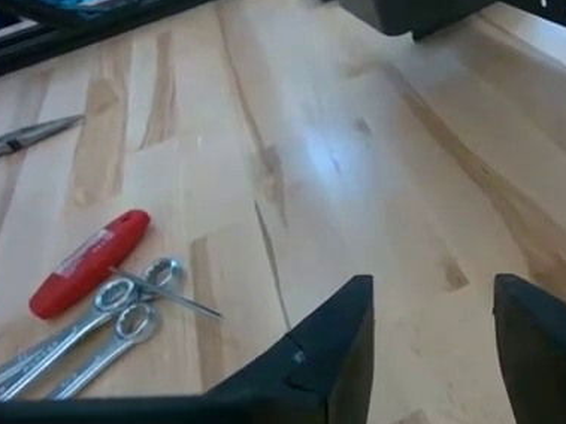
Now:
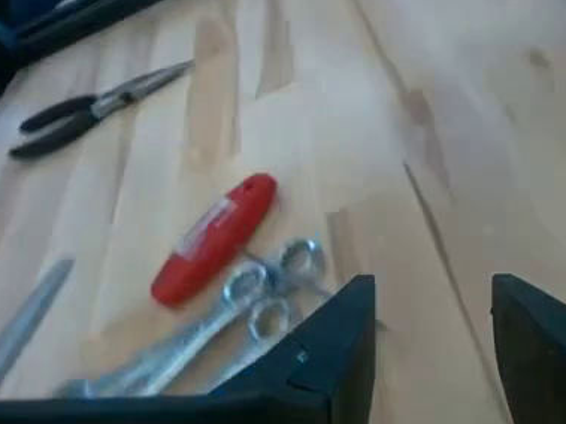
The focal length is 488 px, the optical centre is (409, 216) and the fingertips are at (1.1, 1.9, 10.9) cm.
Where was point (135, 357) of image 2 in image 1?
[10, 359]
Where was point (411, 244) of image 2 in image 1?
[252, 260]
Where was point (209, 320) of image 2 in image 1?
[82, 324]
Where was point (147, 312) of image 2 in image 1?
[24, 323]
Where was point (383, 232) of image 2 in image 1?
[232, 252]
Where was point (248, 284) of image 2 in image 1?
[117, 295]
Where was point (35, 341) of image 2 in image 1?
out of view
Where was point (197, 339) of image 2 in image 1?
[69, 340]
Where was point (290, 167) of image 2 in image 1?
[163, 205]
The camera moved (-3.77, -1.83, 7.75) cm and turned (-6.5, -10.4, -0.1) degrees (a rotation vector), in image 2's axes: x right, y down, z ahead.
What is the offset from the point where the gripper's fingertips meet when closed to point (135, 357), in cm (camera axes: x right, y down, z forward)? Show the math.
In image 1: (10, 359)
Lens distortion: small
With the camera's turn undone = (10, 359) rotated by (6.5, 10.4, 0.1) degrees = (147, 287)
Disparity in y = 287 − 357 = -70 px
Pixels from centre = 287 − 216 = 71 px
Depth = (focal length × move down − pixels from centre × move ahead) / disparity = (488 × (-1.83) − 71 × 7.75) / (-70) = (-893.04 − 550.25) / (-70) = -1443.29 / (-70) = 20.6 cm
Right of the camera = (x − centre x) × depth / focal length = (135 − 409) × 20.6 / 488 = -11.6 cm
Down from the camera = (y − centre y) × depth / focal length = (357 − 216) × 20.6 / 488 = 6.0 cm
From the fingertips = (right, down, depth) − fingertips = (-11.6, 6.0, 20.6) − (1.1, 1.9, 10.9) = (-12.7, 4.1, 9.7) cm
Between the fingers? no
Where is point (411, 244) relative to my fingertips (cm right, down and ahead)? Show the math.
In image 1: (252, 260)
Lens distortion: small
With the camera's turn undone = (252, 260) rotated by (6.5, 10.4, 0.1) degrees = (346, 204)
Disparity in x = 346 − 411 = -65 px
Pixels from centre = 346 − 409 = -63 px
Depth = (focal length × move right − pixels from centre × move ahead) / disparity = (488 × (-3.77) − (-63) × 7.75) / (-65) = (-1839.76 − (-488.25)) / (-65) = -1351.51 / (-65) = 20.8 cm
Right of the camera = (x − centre x) × depth / focal length = (411 − 409) × 20.8 / 488 = 0.1 cm
Down from the camera = (y − centre y) × depth / focal length = (244 − 216) × 20.8 / 488 = 1.2 cm
From the fingertips = (right, down, depth) − fingertips = (0.1, 1.2, 20.8) − (1.1, 1.9, 10.9) = (-1.0, -0.7, 9.9) cm
Between the fingers? no
